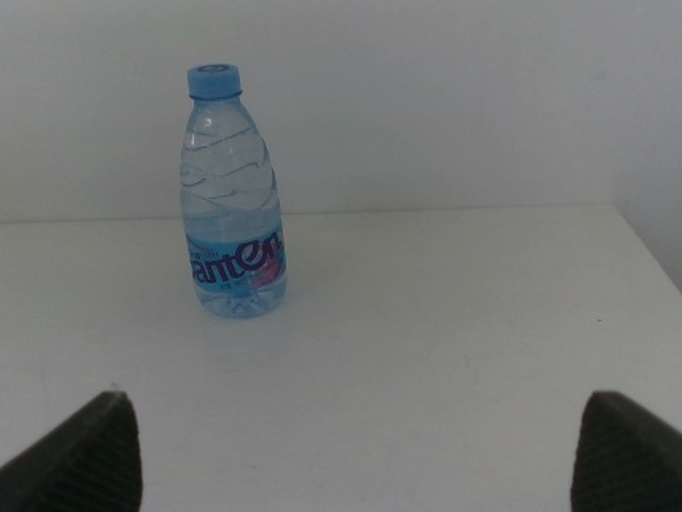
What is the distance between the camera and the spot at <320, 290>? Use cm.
53.1 cm
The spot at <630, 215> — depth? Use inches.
26.1 in
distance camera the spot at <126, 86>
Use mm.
616 mm
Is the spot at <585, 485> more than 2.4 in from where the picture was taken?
yes
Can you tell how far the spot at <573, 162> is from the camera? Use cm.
63.8 cm
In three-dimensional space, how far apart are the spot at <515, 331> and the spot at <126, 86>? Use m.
0.384 m
